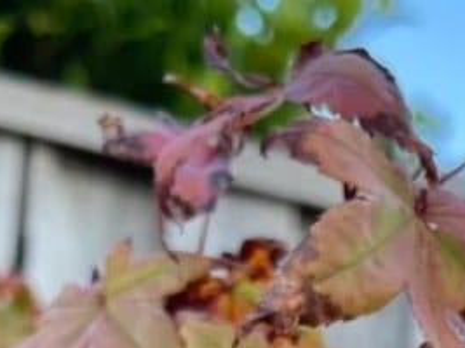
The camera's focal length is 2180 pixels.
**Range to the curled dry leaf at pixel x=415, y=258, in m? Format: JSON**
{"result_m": 0.41}

